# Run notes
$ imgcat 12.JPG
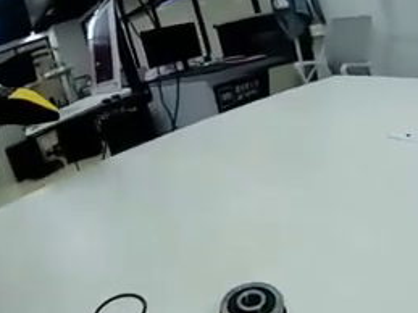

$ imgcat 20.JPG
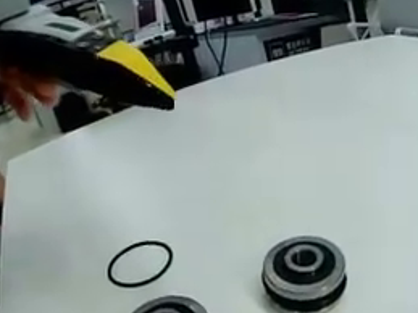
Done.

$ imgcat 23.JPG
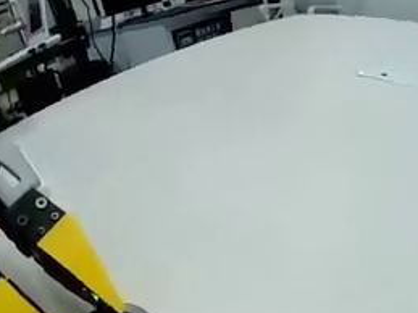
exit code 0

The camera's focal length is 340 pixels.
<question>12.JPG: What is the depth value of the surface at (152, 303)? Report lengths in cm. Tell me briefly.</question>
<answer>Around 24.2 cm.</answer>
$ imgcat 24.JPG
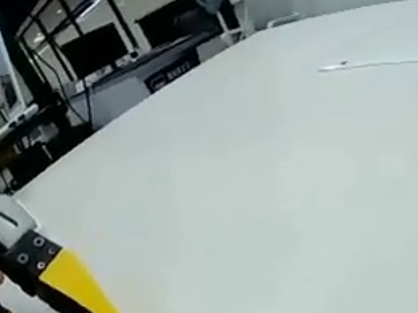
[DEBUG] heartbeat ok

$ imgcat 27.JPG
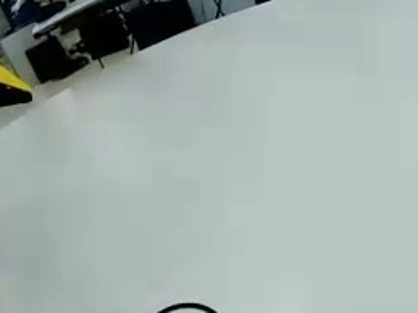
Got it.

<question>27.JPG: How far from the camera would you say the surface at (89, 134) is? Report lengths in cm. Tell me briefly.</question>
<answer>I'd estimate 33.4 cm.</answer>
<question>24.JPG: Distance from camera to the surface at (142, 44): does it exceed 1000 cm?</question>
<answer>No.</answer>
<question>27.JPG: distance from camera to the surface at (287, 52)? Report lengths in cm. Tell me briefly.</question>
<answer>It's roughly 38.8 cm from the lens.</answer>
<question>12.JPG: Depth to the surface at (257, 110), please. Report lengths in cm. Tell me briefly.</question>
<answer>81.4 cm, roughly.</answer>
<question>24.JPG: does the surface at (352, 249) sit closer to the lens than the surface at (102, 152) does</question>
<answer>Yes.</answer>
